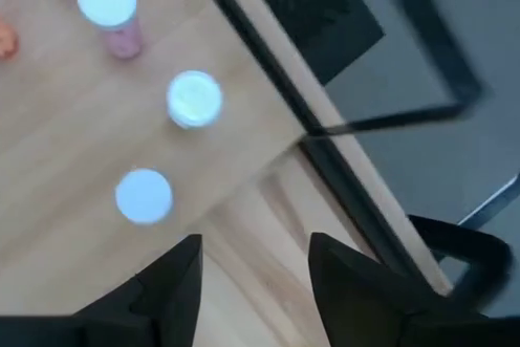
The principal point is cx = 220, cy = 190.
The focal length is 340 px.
### How would the fingertips need to move, in inches along the camera axes x right, y down, z forward, to reach the pink bottle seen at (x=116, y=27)? Give x, y, z.
-2.5, -3.7, 2.0

